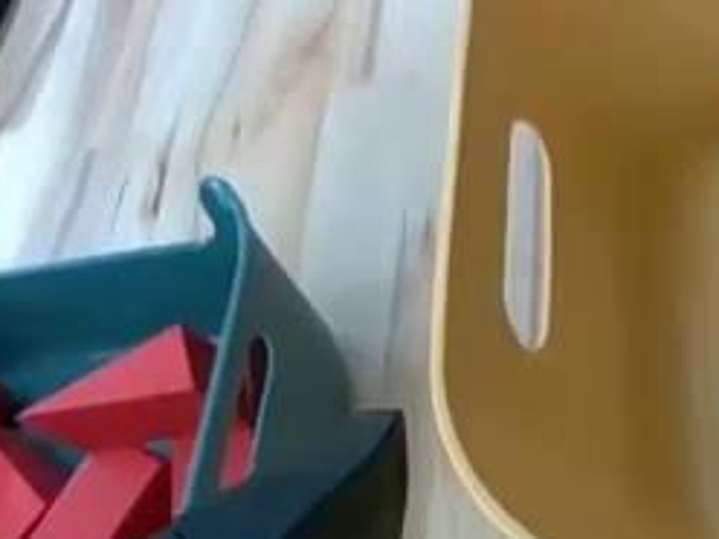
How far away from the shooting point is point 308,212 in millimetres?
390

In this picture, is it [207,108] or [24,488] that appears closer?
[24,488]

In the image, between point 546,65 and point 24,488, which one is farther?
point 24,488

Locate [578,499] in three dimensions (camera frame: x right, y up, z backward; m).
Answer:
(0.047, -0.049, -0.195)

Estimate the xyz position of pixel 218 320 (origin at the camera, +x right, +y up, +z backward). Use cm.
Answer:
(-4.8, -1.9, -35.8)

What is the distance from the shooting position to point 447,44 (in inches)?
15.79

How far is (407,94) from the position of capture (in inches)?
15.64

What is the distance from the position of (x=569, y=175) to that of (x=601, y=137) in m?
0.028

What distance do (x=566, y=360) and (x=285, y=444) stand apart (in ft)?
0.333

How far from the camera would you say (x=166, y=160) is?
450 millimetres

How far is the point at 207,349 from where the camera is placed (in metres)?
0.301

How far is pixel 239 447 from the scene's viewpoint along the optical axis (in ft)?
0.972

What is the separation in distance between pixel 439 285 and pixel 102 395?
6.01 inches

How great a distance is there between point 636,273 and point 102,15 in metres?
0.365

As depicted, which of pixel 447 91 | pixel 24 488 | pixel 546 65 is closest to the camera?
pixel 546 65

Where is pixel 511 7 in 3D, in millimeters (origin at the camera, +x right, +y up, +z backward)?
(38, 65, -231)

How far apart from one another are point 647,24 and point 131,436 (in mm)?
203

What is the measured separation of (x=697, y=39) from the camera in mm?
264

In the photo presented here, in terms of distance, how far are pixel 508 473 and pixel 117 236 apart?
30.3cm

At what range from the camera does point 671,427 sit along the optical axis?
259 millimetres

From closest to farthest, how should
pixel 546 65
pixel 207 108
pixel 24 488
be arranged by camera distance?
pixel 546 65
pixel 24 488
pixel 207 108

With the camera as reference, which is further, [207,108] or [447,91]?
[207,108]

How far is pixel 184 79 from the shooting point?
18.77 inches
